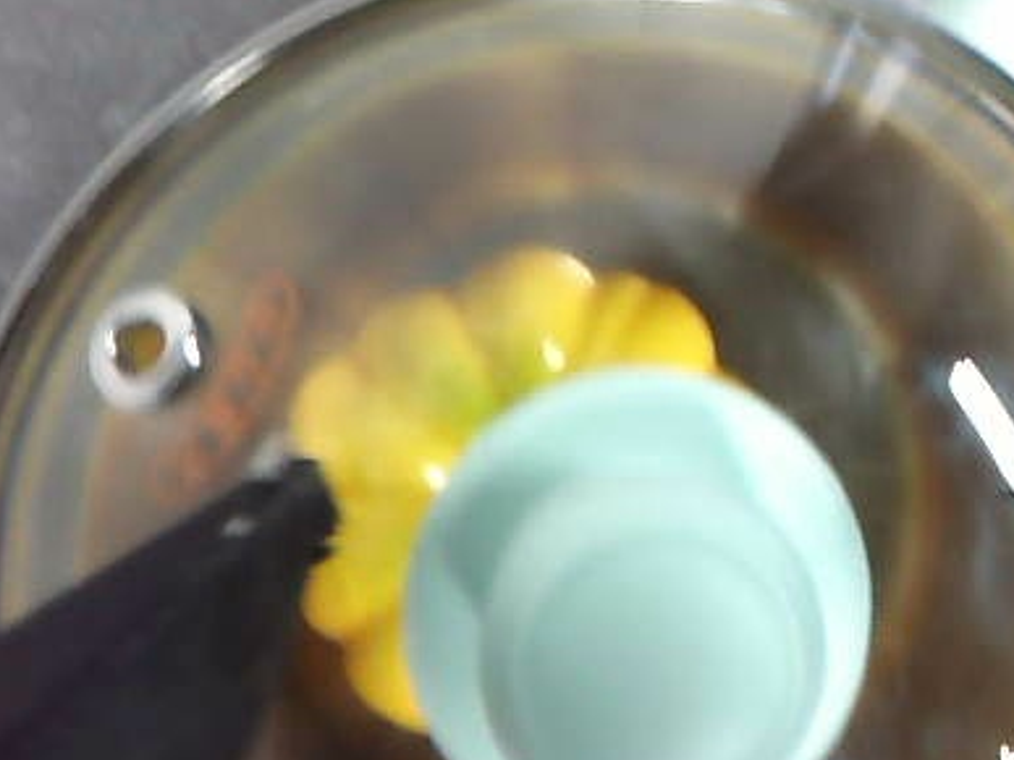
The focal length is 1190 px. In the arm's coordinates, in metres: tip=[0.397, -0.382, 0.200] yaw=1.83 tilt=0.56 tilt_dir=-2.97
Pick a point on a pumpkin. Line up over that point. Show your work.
Pumpkin: at (454, 415)
Spot straight below the gripper: (689, 491)
Error right in the picture ≈ -0.028 m
Error up in the picture ≈ 0.008 m
Picture right, in the arm's axes = (cos(yaw), sin(yaw)) = (cos(1.83), sin(1.83)) = (-0.256, 0.967)
Picture up, in the arm's axes = (-sin(yaw), cos(yaw)) = (-0.967, -0.256)
Move = error right · picture right + error up · picture up = -0.028 · (-0.256, 0.967) + 0.008 · (-0.967, -0.256) = (-0.001, -0.029) m
Goal = tip + move = (0.397, -0.382) + (-0.001, -0.029) = (0.396, -0.411) m
Length of the move = √((-0.001)² + (-0.029)²) = 0.029 m
Lined up before moving (within 0.02 m)? 0.029 ≥ 0.02, so no
